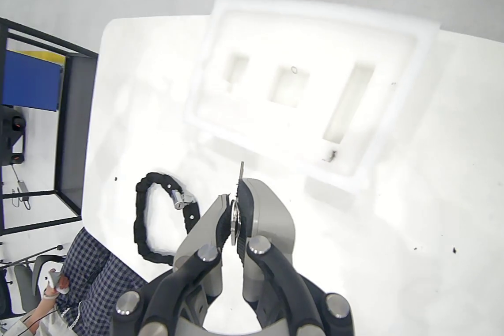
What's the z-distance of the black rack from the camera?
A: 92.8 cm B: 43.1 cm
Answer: A
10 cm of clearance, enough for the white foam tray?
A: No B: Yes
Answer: A
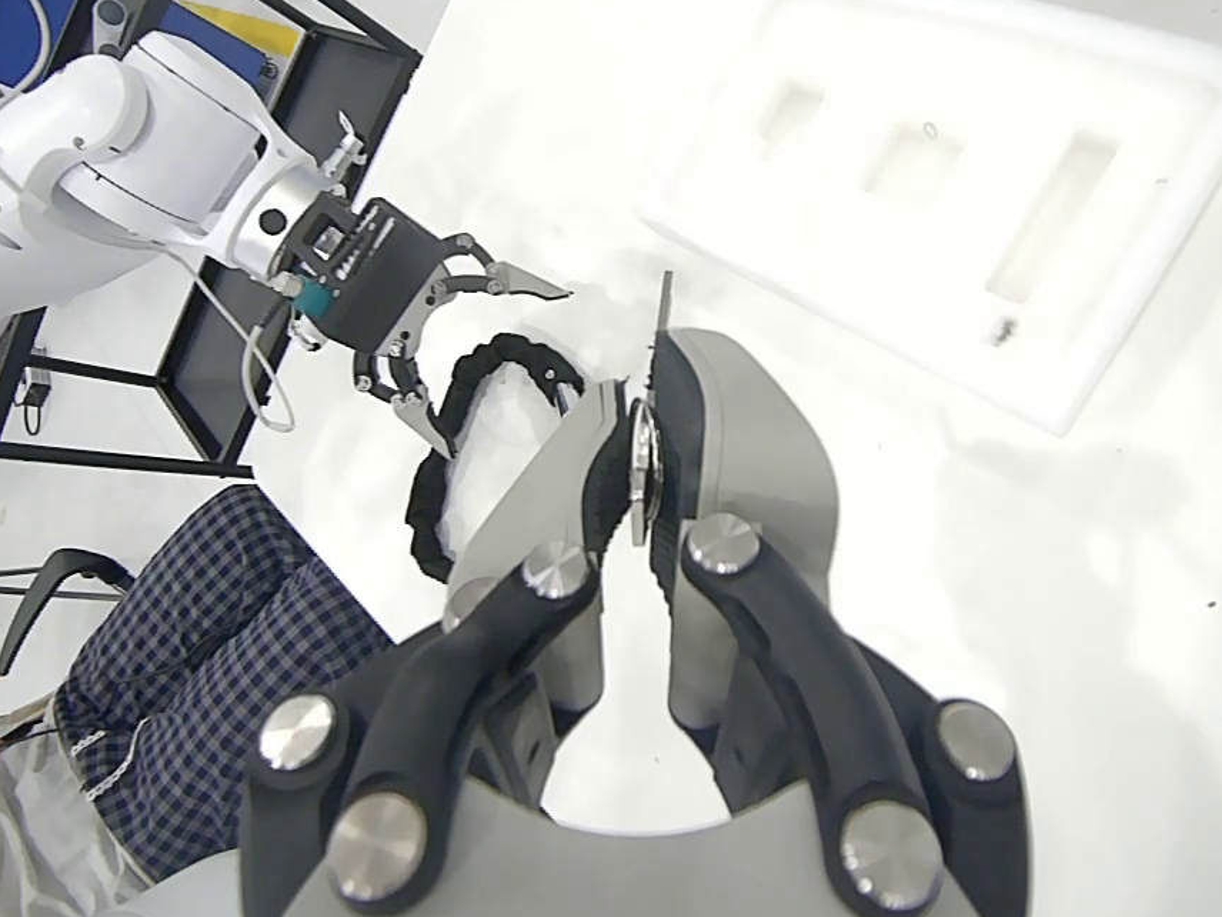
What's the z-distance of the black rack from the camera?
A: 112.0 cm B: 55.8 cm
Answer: A
